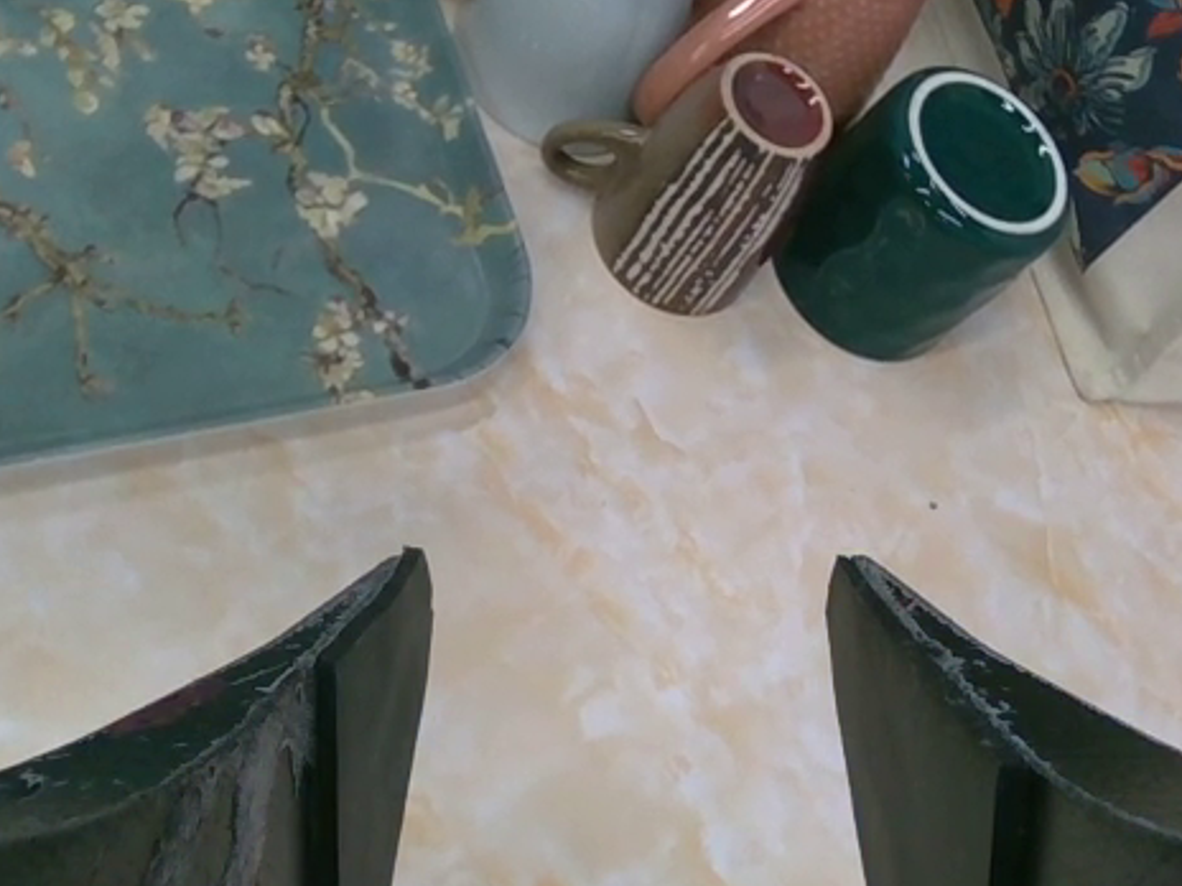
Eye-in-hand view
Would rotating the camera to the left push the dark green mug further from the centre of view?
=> Yes.
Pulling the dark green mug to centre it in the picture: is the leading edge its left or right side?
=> Left.
